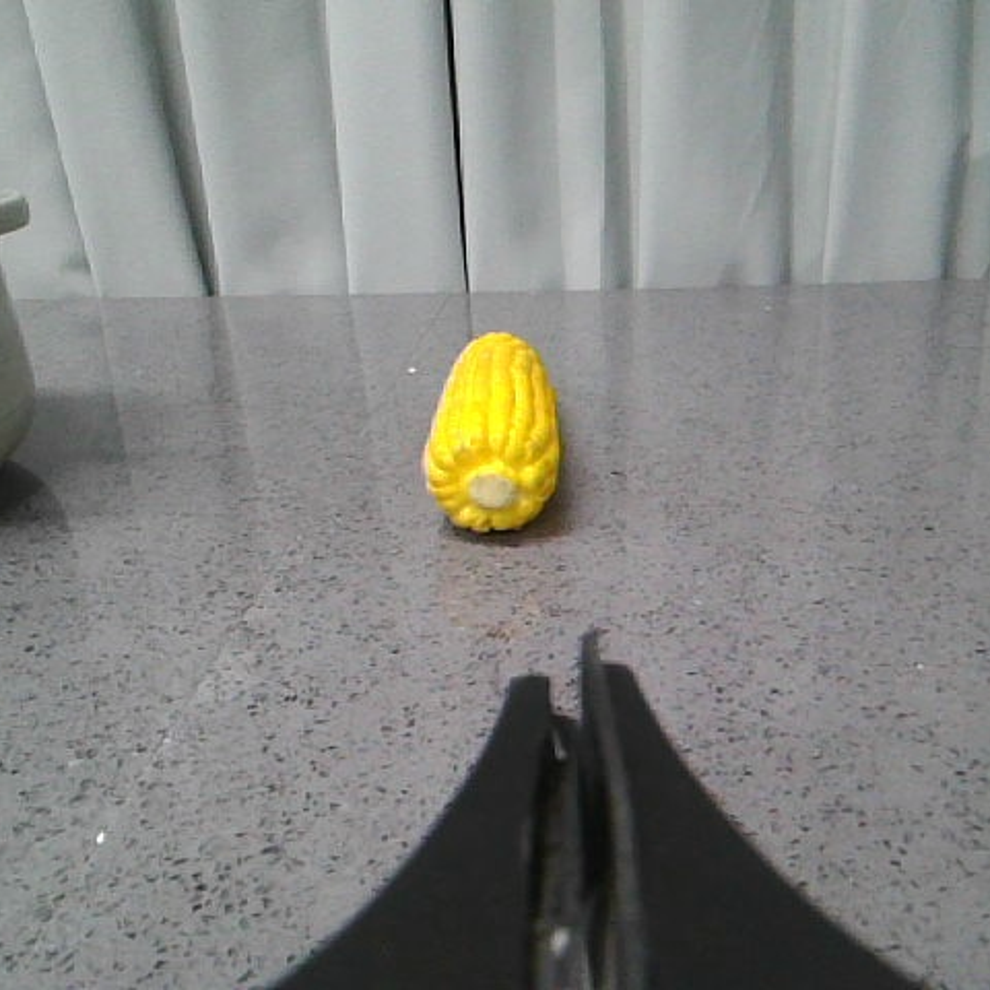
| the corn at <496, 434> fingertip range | 10.1 inches |
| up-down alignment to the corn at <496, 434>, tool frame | 1.8 inches down |
